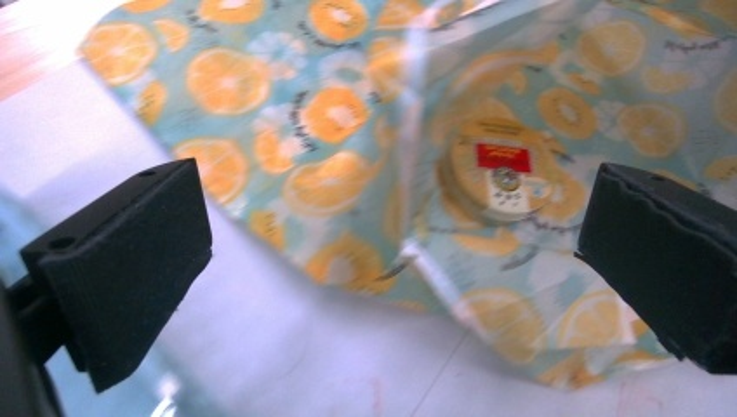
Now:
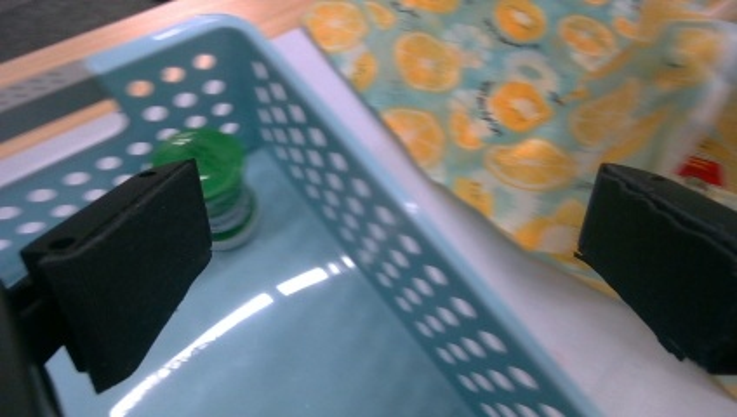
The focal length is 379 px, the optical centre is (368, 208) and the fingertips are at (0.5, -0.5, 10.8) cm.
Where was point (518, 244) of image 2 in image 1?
[310, 278]
